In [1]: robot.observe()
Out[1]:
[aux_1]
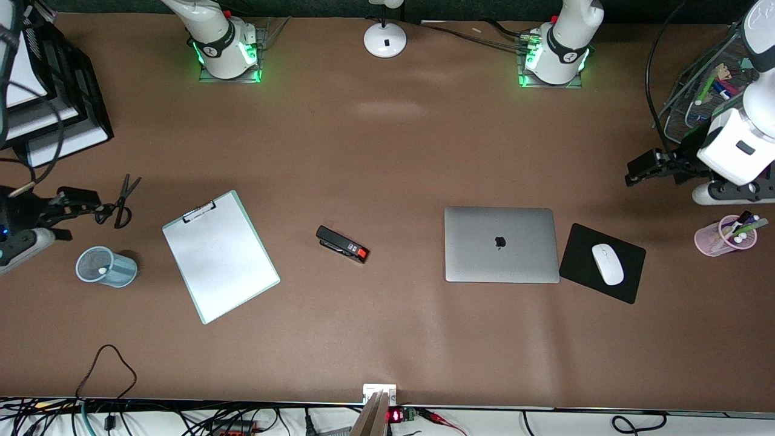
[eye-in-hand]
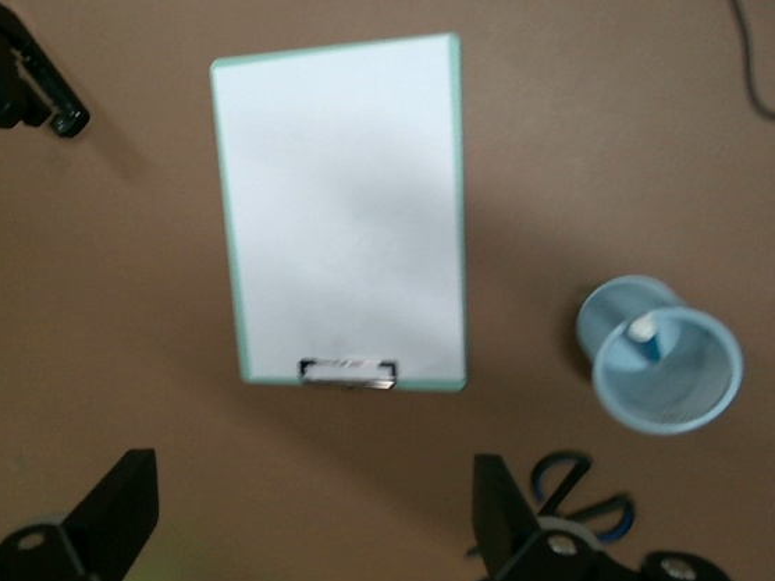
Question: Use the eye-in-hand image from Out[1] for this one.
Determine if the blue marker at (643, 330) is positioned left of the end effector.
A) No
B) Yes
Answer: A) No

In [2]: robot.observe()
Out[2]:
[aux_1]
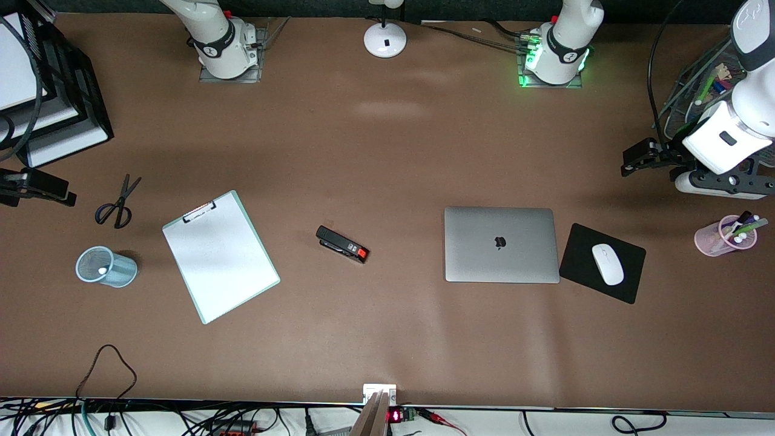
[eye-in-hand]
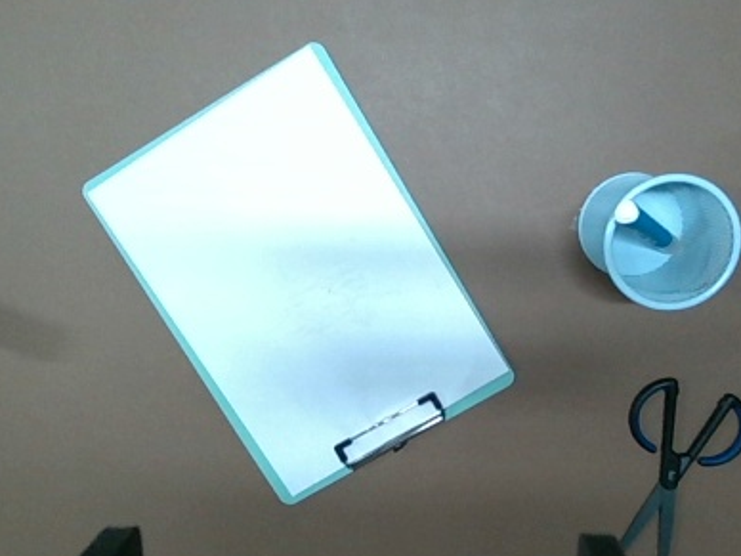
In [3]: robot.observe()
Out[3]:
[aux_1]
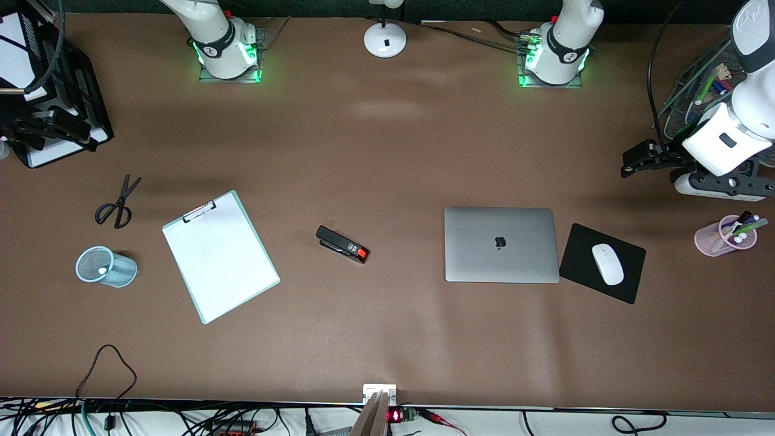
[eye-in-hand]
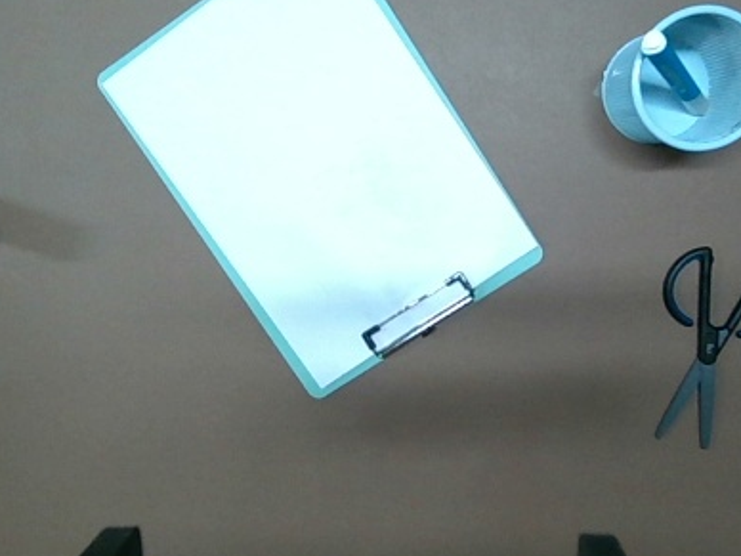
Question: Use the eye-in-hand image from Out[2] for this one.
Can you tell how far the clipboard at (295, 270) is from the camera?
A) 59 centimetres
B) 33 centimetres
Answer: A) 59 centimetres

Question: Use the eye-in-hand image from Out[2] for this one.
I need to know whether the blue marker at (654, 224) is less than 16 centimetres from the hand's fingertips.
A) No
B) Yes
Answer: A) No

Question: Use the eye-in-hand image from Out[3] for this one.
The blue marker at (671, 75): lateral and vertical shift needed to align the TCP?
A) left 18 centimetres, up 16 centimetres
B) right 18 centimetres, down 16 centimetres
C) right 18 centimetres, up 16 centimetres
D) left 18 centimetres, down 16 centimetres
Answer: C) right 18 centimetres, up 16 centimetres

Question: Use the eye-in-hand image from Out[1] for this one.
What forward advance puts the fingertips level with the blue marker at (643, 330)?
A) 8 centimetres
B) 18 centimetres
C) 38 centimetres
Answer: B) 18 centimetres

